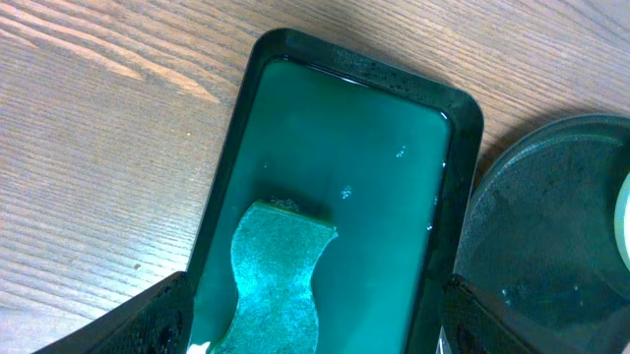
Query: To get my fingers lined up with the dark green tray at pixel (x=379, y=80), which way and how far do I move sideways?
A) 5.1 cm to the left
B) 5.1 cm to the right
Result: B
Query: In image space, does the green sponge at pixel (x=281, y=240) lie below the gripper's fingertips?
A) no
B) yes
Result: A
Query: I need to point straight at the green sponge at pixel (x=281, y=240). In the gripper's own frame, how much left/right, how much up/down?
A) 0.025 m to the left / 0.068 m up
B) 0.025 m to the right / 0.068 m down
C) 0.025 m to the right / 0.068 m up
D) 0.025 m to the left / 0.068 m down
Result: D
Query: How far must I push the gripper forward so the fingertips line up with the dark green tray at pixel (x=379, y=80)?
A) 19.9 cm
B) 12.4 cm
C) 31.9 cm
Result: A
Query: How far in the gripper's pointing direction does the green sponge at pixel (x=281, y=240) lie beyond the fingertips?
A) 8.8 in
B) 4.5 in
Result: B
